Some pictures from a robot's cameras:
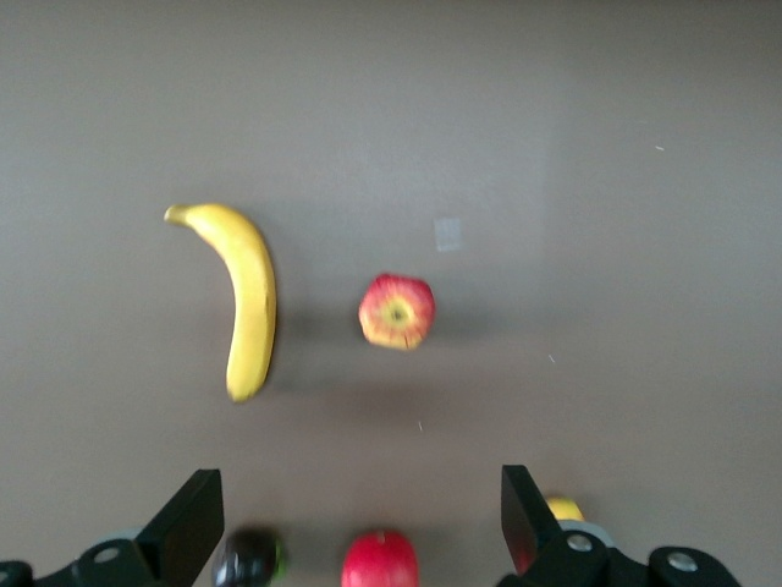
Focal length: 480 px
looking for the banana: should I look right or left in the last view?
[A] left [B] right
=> [A] left
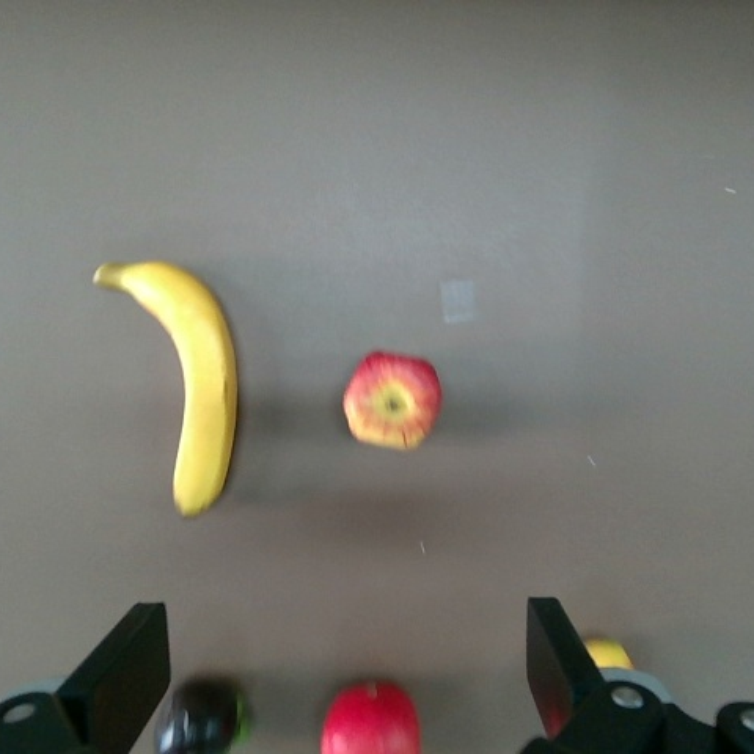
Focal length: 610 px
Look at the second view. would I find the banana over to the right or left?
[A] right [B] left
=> [B] left
